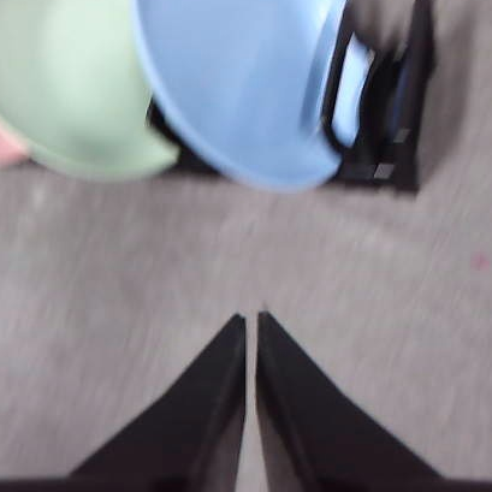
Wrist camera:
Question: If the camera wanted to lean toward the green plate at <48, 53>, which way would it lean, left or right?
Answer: left

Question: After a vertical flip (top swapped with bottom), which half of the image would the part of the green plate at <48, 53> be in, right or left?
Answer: left

